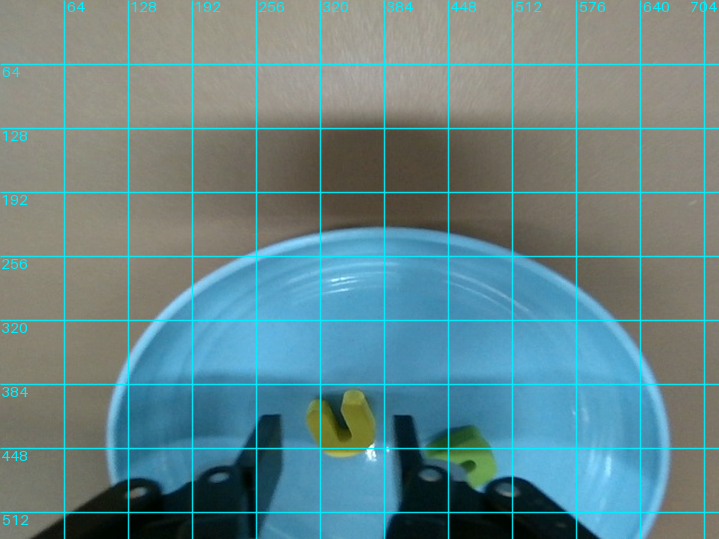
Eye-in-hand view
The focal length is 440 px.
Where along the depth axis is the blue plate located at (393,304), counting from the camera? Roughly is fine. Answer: 15cm
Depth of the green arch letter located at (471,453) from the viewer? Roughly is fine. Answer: 17cm
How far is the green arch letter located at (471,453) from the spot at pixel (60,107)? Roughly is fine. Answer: 19cm
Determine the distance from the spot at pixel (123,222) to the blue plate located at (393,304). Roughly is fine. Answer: 10cm
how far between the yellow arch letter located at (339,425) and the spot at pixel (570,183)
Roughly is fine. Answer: 12cm
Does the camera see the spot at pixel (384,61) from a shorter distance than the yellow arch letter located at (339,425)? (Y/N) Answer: Y
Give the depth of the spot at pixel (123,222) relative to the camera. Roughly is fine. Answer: 15cm
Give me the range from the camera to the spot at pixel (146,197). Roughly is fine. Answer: 15cm
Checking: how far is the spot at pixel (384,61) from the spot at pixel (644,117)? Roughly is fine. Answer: 8cm
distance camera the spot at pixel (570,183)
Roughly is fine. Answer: 14cm
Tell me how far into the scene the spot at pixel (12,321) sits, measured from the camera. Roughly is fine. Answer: 17cm
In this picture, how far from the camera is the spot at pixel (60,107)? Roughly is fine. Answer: 14cm
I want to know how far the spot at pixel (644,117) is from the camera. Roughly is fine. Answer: 13cm
